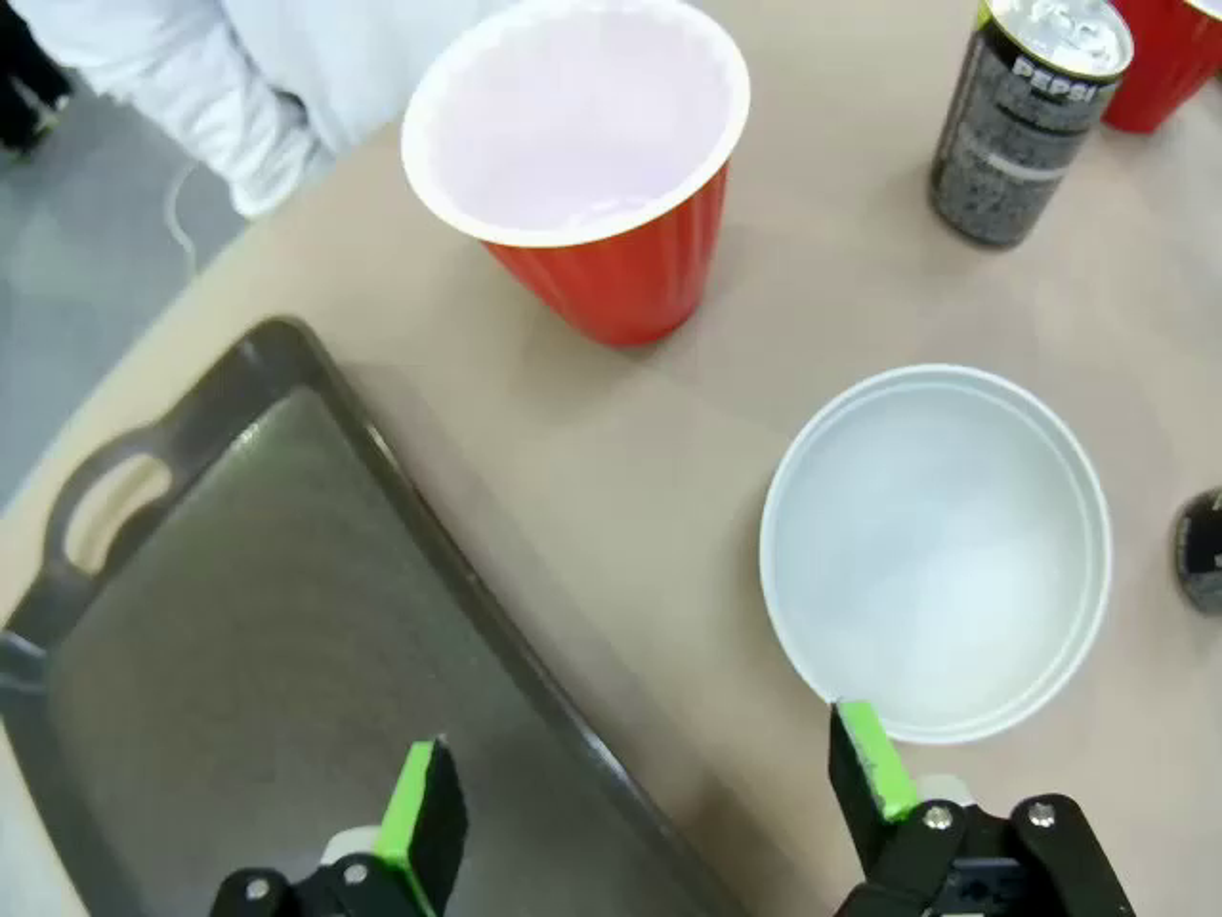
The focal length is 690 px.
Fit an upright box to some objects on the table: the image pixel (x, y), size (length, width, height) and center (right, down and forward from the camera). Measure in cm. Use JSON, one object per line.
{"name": "white plastic bowl", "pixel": [936, 541], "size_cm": [11.3, 11.0, 4.6], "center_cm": [10.5, 3.1, 20.7]}

